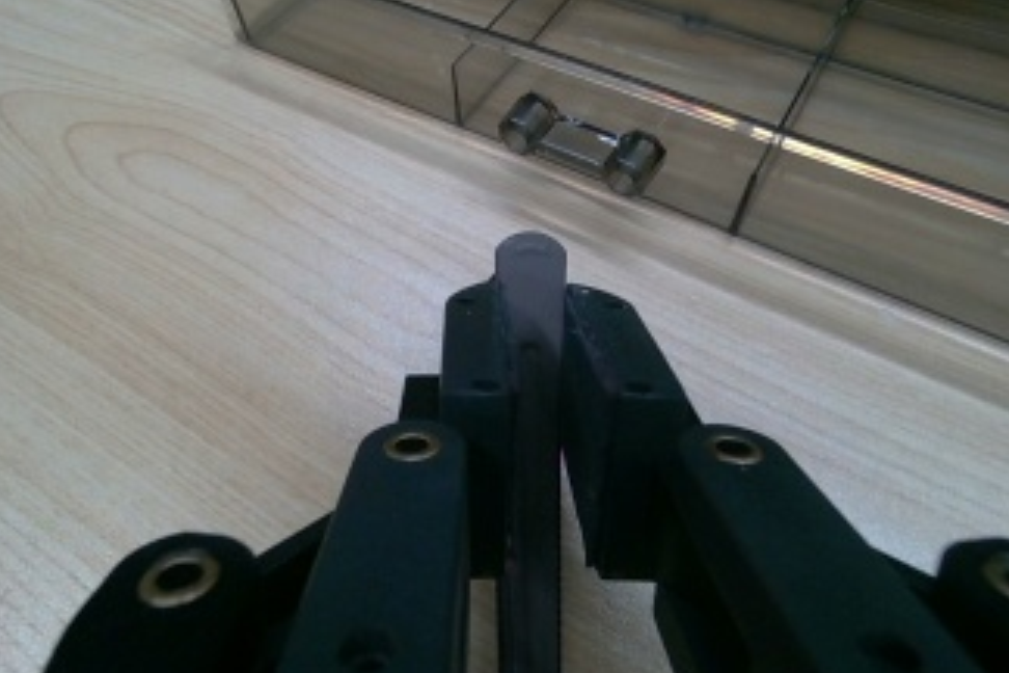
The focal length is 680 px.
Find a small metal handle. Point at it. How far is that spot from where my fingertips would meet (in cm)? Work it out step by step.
Where the fingertips would meet: pixel (532, 357), depth ≈ 11.2 cm
Small metal handle: pixel (605, 154), depth ≈ 14.3 cm
Ahead = object depth - fingertip depth = 14.3 - 11.2 = 3.1 cm
Right of the fingertips ≈ 1.8 cm
Down from the fingertips ≈ -4.1 cm
Total distance = sqrt(ahead^2 + right^2 + down^2) = sqrt(3.1^2 + 1.8^2 + (-4.1)^2) = 5.4 cm
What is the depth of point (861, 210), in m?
0.146
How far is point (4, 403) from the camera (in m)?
0.134
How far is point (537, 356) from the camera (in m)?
0.091
